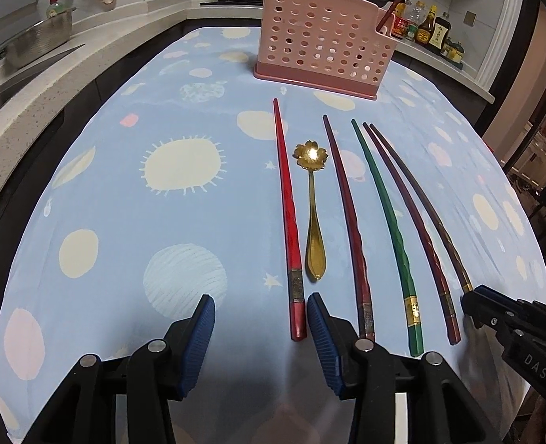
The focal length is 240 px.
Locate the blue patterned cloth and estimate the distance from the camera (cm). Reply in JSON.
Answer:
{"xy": [140, 236], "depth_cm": 13.7}

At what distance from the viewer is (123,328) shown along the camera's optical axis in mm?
104

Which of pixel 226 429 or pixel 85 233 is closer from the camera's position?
pixel 226 429

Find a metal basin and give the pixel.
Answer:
(41,37)

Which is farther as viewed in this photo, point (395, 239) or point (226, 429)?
point (395, 239)

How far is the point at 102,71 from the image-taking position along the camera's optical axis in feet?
0.813

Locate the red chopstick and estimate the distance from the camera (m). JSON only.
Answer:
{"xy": [285, 215], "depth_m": 0.159}

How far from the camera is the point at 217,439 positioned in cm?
8.0

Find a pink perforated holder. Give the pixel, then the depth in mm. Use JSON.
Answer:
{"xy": [322, 44], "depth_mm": 243}

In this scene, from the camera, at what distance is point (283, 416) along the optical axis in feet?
0.302

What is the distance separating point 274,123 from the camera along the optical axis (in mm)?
221

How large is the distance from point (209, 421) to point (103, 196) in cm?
16.2

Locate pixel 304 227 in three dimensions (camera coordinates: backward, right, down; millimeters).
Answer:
(-158, 21, 4)

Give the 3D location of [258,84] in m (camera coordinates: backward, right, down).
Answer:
(-0.270, -0.015, -0.173)

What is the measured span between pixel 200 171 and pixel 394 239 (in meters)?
0.152

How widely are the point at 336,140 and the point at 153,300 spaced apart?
0.204m

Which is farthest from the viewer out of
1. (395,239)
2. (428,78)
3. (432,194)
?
(428,78)

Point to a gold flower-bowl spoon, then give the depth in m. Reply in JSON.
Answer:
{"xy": [312, 215], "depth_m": 0.165}

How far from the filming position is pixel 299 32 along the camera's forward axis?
0.759ft

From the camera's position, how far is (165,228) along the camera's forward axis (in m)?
0.143

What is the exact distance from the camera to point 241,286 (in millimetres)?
130

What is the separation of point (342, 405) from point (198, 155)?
0.195 m
